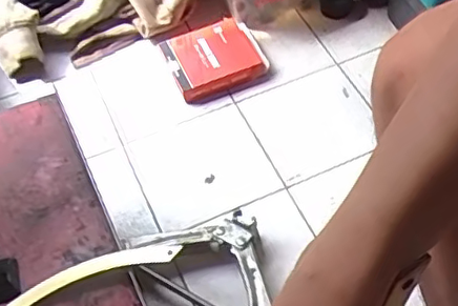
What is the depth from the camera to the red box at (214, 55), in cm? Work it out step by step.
Edge pixels: (172, 76), (257, 44)
True span across the line of sight: about 16.3 cm
Apparent span = sqrt((257 - 172)^2 + (76 - 44)^2) = 91 px
Focal length: about 610 px
Distance = focal length * true span / apparent span = 610 * 16.3 / 91 = 109.3 cm
